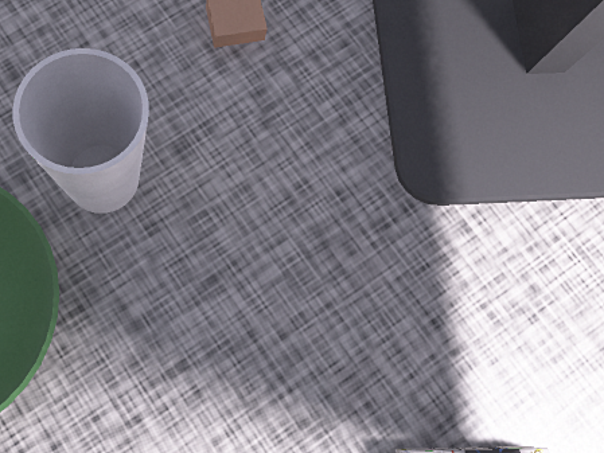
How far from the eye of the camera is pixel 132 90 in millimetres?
361

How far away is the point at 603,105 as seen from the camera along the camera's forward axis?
500 millimetres

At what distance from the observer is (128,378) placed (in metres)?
0.419

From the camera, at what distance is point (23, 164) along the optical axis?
438mm

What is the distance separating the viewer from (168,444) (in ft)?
1.358

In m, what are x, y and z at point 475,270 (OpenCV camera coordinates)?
(0.103, 0.027, 0.469)

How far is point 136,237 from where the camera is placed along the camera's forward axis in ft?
1.440

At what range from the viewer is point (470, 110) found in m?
0.484

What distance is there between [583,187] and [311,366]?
202 mm

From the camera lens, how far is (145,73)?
0.466 meters

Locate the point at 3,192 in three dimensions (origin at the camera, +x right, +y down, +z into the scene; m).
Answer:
(-0.163, -0.018, 0.387)
